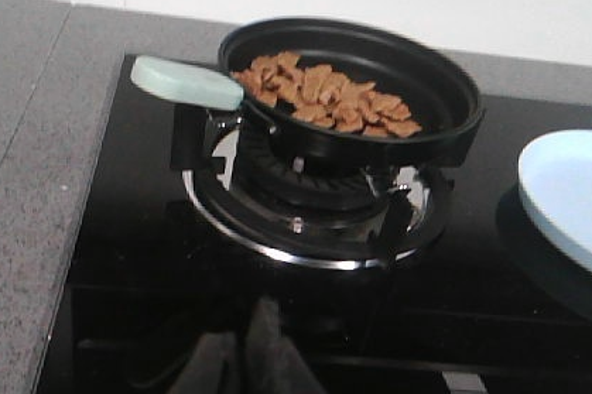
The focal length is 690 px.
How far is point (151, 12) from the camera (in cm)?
67.5
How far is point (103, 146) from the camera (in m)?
0.483
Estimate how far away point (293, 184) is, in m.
0.419
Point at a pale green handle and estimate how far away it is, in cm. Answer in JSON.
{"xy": [181, 82], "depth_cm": 32.8}
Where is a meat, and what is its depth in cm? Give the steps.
Position in the image: (325, 99)
Edges: (247, 69), (422, 129)
Apparent size = sqrt((422 - 247)^2 + (129 - 69)^2) = 185 px
Actual size ≈ 11.7 cm
Depth = focal length * actual size / apparent size = 690 * 11.7 / 185 = 43.6 cm
